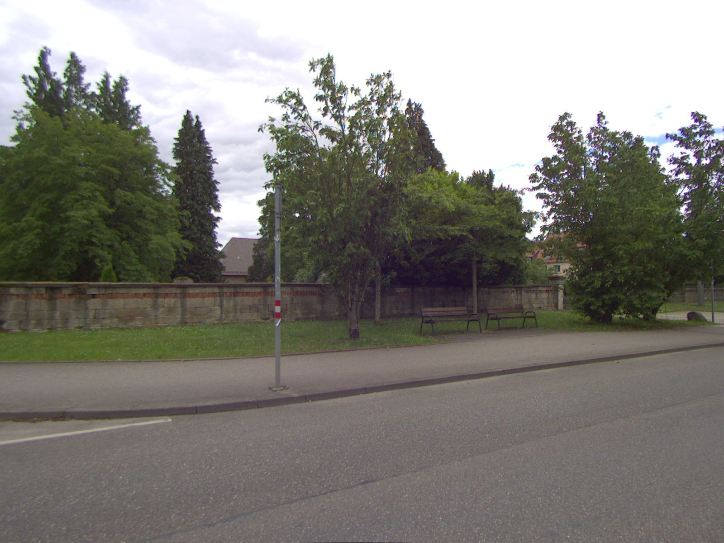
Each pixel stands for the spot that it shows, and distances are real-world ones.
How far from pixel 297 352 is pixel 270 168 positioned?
16.0 feet

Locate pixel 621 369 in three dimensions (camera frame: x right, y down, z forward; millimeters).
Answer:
(4740, 1719, 8126)

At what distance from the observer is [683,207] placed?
18.2 metres

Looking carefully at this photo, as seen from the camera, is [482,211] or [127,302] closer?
[127,302]

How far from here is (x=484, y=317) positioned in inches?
686

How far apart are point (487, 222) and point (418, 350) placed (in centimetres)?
859

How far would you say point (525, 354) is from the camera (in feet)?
31.5

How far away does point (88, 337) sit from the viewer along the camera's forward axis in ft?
35.2

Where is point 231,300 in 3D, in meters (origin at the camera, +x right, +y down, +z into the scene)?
(-4.40, 0.94, 15.01)

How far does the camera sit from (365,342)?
10693 millimetres

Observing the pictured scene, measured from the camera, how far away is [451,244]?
18367 millimetres

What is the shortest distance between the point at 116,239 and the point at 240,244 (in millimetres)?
47740

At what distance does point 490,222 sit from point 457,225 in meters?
2.23

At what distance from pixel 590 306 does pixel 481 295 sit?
21.0 ft

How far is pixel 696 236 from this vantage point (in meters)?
16.4

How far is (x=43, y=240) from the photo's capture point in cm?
3228

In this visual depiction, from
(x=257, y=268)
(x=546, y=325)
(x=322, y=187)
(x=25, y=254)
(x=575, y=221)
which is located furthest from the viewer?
(x=257, y=268)

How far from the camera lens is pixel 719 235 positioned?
637 inches

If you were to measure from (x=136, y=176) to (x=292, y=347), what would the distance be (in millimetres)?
29532

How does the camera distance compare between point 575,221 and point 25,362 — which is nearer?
point 25,362

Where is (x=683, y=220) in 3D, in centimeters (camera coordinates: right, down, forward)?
(1163, -178, 1610)

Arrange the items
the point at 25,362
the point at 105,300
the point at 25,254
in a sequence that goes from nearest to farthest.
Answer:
the point at 25,362 < the point at 105,300 < the point at 25,254

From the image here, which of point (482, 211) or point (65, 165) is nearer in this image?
point (482, 211)
